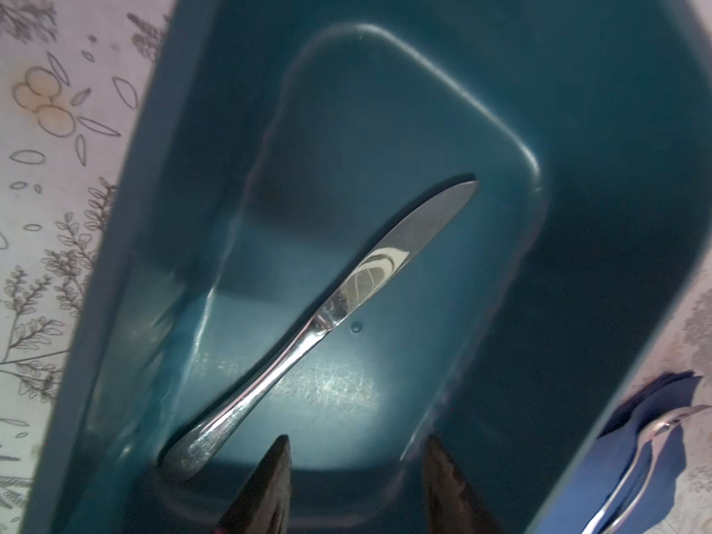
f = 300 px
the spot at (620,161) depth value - 11.6 cm
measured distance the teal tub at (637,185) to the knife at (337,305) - 12.7 cm
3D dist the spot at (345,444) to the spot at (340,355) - 5.3 cm
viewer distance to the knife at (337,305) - 13.7 cm
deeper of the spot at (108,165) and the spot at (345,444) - the spot at (345,444)
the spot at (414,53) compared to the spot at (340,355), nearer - the spot at (414,53)
